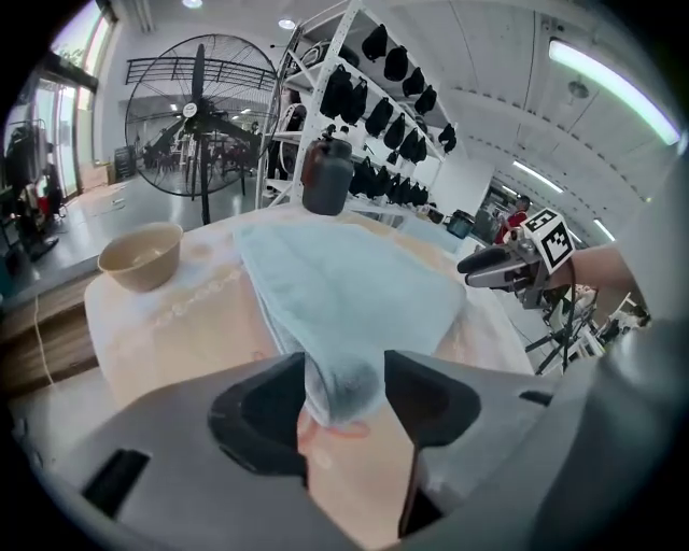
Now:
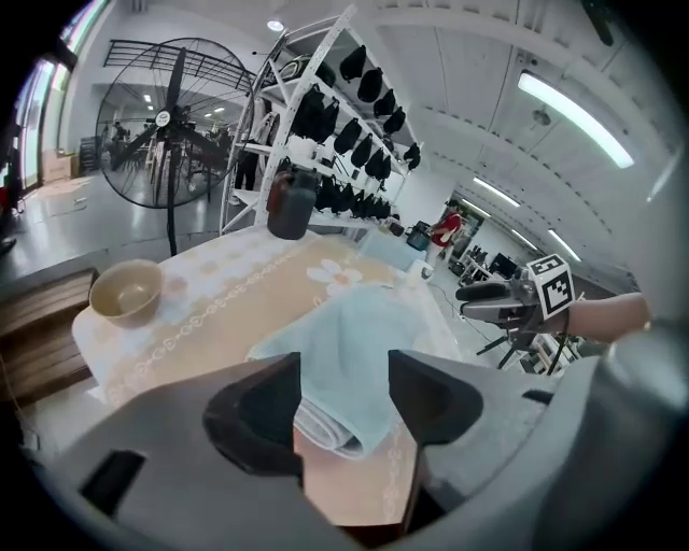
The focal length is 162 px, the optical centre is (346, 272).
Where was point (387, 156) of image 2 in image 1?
[421, 137]
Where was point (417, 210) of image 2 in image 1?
[455, 199]
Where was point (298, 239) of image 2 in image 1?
[335, 215]
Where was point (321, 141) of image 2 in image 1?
[352, 122]
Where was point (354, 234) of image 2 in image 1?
[391, 220]
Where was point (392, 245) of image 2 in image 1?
[431, 230]
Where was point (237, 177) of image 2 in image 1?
[269, 166]
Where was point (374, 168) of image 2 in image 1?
[408, 150]
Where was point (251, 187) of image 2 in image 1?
[284, 177]
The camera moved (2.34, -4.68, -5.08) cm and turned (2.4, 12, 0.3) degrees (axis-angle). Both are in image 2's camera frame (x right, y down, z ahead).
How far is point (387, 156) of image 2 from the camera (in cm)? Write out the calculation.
In image 1: (421, 137)
Lens distortion: too large to triangulate
Depth ≈ 137.4 cm
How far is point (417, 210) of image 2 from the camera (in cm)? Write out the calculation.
In image 1: (455, 199)
Lens distortion: too large to triangulate
Depth ≈ 529.9 cm
